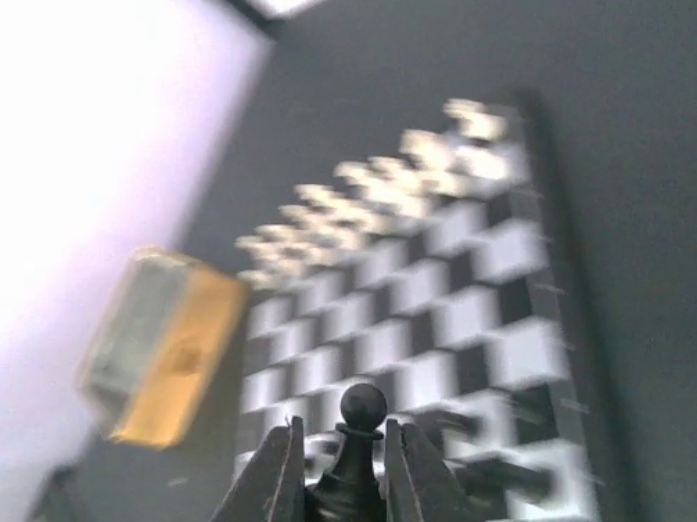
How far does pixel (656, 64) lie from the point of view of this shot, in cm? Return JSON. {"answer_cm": 31.5}
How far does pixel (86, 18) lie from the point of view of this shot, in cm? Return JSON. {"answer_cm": 70.8}
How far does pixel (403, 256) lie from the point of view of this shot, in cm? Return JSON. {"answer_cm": 37.4}
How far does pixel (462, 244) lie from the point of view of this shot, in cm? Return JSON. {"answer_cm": 34.2}
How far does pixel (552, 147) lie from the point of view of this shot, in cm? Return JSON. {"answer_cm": 34.3}
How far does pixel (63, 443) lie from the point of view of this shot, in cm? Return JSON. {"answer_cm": 73.0}
